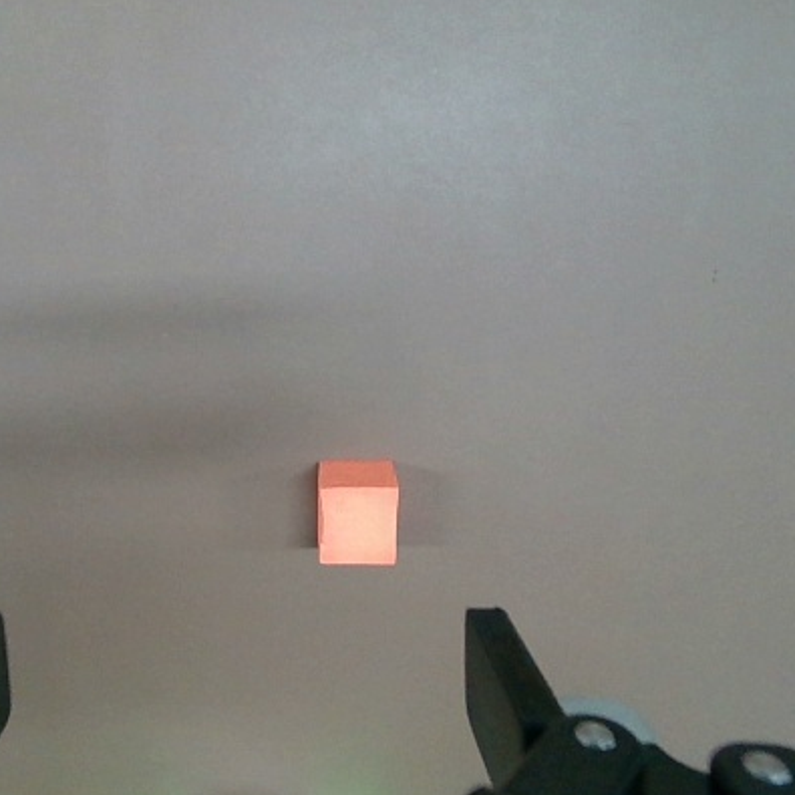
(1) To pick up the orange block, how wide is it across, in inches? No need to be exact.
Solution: 2
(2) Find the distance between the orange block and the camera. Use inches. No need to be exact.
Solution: 23
